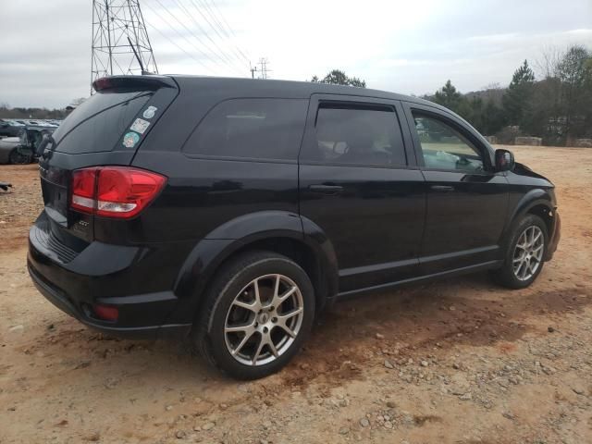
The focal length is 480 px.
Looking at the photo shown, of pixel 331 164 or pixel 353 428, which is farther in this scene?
pixel 331 164

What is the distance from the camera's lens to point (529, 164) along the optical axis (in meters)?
17.3

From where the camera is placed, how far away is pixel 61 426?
2.47 meters

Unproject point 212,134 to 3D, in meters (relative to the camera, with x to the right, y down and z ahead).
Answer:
(-0.47, -0.49, 2.70)

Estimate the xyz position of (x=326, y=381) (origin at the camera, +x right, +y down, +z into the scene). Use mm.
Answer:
(191, 982, 2945)

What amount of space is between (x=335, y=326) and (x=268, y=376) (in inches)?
35.8

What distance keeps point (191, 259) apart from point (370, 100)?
70.5 inches

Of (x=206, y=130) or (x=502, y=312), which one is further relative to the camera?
(x=502, y=312)

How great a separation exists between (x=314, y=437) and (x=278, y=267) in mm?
940

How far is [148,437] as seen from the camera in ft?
7.91

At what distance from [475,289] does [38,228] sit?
12.5 feet

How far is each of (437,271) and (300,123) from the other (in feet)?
5.51

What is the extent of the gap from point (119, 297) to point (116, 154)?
73 cm

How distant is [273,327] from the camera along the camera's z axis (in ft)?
9.66

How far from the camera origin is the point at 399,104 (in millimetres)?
3617

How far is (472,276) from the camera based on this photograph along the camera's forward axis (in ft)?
16.5

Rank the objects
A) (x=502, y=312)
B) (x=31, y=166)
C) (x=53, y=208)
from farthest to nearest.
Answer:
1. (x=31, y=166)
2. (x=502, y=312)
3. (x=53, y=208)

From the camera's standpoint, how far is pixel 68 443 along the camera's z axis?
235 centimetres

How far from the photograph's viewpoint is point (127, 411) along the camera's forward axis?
2.62 metres

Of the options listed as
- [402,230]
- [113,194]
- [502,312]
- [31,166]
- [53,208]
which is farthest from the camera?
[31,166]

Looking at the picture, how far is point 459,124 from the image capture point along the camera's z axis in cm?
403

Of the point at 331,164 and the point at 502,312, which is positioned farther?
the point at 502,312

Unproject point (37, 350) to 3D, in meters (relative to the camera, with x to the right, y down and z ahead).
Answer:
(-1.77, 0.87, 3.27)
